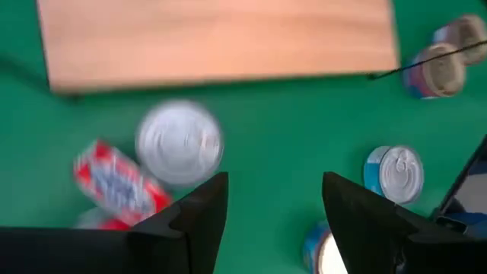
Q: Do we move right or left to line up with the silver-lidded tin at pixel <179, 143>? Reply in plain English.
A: Relative to the gripper, the silver-lidded tin at pixel <179, 143> is on the left.
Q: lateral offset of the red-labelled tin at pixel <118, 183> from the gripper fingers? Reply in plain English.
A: The horizontal offset in the image from the tool tip to the red-labelled tin at pixel <118, 183> is 11.1 cm to the left.
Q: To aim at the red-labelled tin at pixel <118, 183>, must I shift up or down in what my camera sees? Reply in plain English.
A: Aiming the end effector at the red-labelled tin at pixel <118, 183> requires, in the camera image, a move down.
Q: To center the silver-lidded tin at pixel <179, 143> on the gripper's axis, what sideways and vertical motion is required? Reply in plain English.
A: The in-plane displacement from the gripper axis to the silver-lidded tin at pixel <179, 143> amounts to 7.8 cm to the left and 3.4 cm down.
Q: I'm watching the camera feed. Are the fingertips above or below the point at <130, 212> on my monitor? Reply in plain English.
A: In the photo, the fingertips are above the point at <130, 212>.
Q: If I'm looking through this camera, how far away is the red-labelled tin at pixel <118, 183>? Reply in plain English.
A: The range from the camera to the red-labelled tin at pixel <118, 183> is 19.3 cm.
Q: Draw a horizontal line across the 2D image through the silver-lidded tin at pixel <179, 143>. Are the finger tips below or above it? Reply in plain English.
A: The finger tips appear below the silver-lidded tin at pixel <179, 143> in the 2D image.
